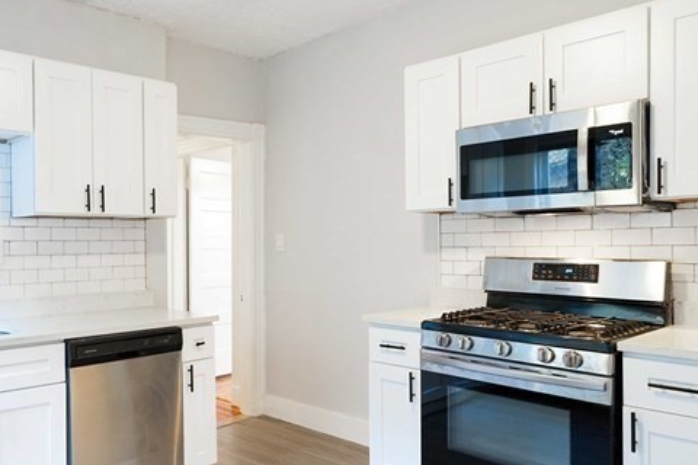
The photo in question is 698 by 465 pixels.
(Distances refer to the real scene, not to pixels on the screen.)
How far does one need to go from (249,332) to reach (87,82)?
2295 millimetres

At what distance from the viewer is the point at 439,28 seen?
12.3 feet

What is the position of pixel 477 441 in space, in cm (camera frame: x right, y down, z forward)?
(52, 91, 280)

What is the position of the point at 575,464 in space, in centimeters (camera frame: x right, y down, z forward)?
(82, 89, 255)

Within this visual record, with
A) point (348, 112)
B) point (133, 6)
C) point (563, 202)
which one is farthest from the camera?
point (348, 112)

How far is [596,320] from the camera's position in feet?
9.68

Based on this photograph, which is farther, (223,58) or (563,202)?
(223,58)

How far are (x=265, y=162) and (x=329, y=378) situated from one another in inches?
65.9

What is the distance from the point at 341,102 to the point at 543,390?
236cm

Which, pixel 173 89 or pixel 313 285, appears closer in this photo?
pixel 173 89

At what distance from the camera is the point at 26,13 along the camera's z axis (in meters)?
3.11

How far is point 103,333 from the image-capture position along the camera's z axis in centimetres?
270

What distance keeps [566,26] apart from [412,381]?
68.1 inches

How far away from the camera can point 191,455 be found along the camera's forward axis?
310cm

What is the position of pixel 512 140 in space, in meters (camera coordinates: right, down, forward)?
(0.70, -0.42, 3.05)

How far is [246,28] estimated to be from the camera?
399 cm

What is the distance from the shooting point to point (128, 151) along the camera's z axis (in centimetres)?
324

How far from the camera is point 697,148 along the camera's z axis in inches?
106

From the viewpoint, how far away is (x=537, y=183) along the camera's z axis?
298 cm

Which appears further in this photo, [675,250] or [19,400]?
[675,250]

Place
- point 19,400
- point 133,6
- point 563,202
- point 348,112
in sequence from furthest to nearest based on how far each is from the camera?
point 348,112
point 133,6
point 563,202
point 19,400

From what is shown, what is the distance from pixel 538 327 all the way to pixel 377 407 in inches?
36.1

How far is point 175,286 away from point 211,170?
1156 millimetres
